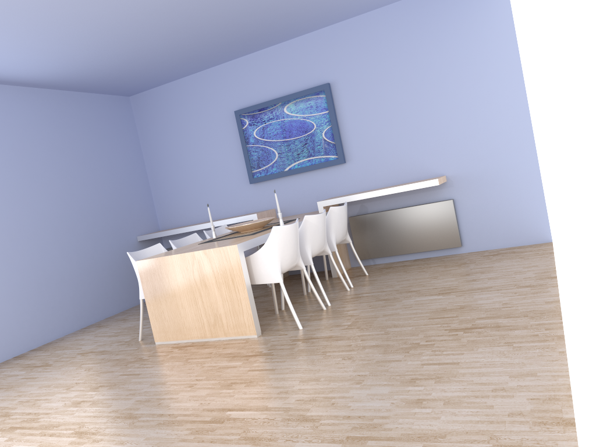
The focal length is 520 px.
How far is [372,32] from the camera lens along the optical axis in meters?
5.48

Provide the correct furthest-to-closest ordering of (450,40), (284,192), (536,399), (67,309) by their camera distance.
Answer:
(284,192) > (67,309) > (450,40) > (536,399)

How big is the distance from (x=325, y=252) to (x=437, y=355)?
6.97 ft

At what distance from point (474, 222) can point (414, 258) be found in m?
0.74

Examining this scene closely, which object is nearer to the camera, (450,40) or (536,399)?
(536,399)

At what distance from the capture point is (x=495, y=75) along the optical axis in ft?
16.6

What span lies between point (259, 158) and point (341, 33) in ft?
5.57

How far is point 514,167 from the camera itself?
16.7ft

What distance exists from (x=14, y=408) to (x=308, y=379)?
80.6 inches

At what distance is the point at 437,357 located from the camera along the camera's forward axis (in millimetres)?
2764

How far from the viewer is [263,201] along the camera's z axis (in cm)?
635

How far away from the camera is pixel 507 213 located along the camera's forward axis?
17.1ft

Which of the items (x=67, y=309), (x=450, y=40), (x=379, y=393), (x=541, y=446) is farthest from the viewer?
(x=67, y=309)

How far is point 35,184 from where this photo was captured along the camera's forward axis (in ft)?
18.0

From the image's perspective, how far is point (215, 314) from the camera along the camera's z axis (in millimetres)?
4008

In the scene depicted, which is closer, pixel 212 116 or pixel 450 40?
pixel 450 40

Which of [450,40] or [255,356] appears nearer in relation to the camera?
[255,356]

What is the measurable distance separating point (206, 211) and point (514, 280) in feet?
13.2

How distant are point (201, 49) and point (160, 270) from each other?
263cm

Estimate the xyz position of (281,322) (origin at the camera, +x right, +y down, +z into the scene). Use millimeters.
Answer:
(-134, 801, 4164)

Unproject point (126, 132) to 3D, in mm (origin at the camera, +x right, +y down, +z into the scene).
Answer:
(-2263, -1203, 6815)

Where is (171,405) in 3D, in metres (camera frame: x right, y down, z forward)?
(-0.70, 1.01, 2.86)

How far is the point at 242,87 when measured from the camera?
6231 millimetres
